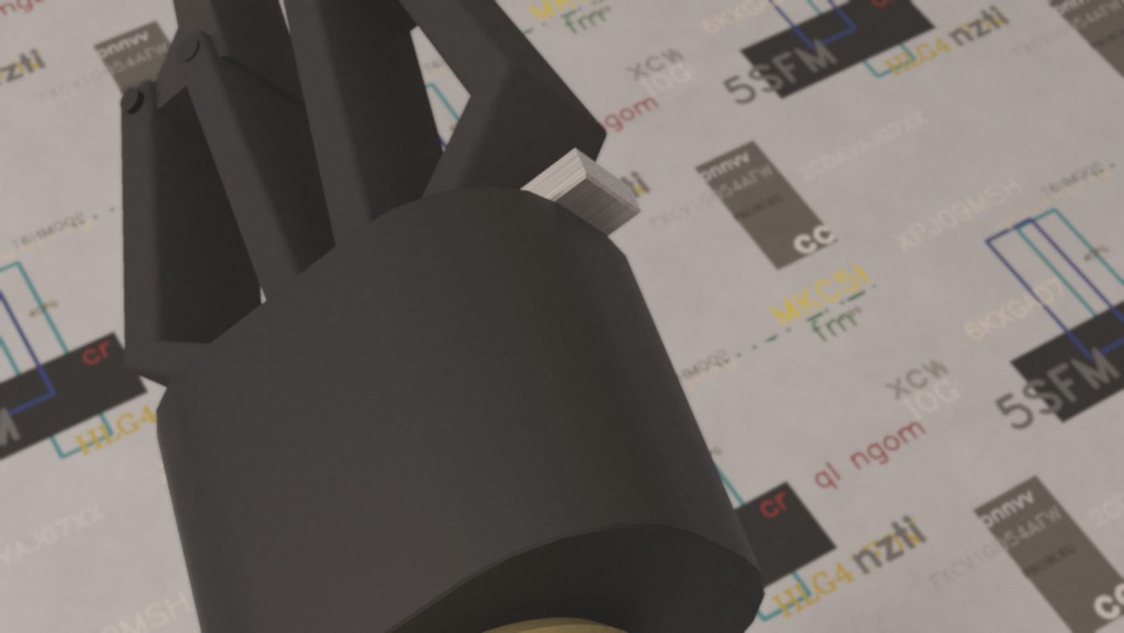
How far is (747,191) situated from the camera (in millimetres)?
1434

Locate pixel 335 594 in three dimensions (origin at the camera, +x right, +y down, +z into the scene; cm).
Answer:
(-3.0, 3.7, 25.9)

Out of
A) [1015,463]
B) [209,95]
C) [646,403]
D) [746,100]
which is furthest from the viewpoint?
[746,100]

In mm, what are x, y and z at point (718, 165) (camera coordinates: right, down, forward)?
(116, -112, 1448)

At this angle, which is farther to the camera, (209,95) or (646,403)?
(209,95)

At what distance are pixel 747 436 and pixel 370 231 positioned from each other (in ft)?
3.44

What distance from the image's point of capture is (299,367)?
10.94 inches

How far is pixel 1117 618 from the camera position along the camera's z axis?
1.24 meters

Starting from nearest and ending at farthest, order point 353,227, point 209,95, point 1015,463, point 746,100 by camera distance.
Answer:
point 353,227 → point 209,95 → point 1015,463 → point 746,100

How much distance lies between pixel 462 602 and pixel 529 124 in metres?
0.08

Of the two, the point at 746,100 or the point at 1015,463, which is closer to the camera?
the point at 1015,463

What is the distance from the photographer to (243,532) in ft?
0.90

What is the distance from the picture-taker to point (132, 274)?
0.33 m

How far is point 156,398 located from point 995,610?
573 millimetres

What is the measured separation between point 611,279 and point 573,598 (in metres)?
0.05

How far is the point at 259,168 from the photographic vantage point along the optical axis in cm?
32.2

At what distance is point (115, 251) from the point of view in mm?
1394

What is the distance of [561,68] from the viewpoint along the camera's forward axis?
1500mm

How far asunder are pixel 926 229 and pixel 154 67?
1.955 feet

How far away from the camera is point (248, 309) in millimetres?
346

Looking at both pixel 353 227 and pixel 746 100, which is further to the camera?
pixel 746 100

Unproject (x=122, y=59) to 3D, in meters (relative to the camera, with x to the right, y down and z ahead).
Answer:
(-0.338, -0.198, 1.499)

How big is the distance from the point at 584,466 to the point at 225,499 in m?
0.06
